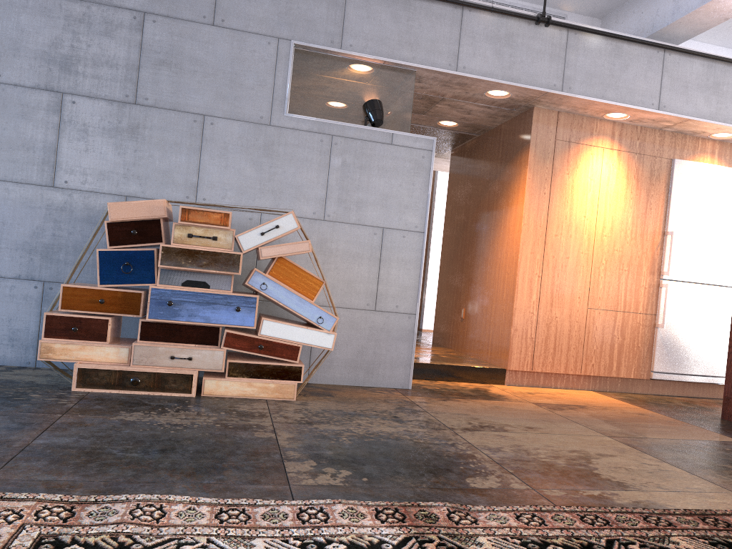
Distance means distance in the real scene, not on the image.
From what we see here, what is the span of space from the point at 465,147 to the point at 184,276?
4631mm

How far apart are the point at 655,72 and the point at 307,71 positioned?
322 cm

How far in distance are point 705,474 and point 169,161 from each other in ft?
13.8

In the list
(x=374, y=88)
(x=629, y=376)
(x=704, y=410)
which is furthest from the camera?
(x=629, y=376)

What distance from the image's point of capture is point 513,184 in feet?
21.0

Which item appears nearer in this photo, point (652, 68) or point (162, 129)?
point (162, 129)

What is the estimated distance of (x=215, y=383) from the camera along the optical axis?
4236 millimetres

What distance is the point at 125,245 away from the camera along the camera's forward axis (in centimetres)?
416

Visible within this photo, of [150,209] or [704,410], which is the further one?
[704,410]

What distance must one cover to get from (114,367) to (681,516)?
10.9 ft

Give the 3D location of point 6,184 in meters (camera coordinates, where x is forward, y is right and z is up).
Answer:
(4.57, -2.80, 0.75)

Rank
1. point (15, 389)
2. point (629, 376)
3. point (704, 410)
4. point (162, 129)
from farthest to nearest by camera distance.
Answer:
point (629, 376), point (704, 410), point (162, 129), point (15, 389)

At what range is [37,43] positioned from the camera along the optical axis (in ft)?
15.1

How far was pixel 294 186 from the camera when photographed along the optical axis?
5081mm

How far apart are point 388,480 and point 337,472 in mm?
233

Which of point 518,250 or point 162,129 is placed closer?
point 162,129

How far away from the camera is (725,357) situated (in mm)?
6682

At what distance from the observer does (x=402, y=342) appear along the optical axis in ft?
17.5

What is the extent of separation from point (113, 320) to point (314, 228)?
1678 millimetres

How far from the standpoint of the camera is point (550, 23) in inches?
215

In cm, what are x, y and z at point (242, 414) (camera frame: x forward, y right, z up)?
(378, -90, -76)

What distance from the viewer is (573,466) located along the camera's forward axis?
335 centimetres

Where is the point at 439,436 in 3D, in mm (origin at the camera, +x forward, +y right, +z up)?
(3730, 274, -872)
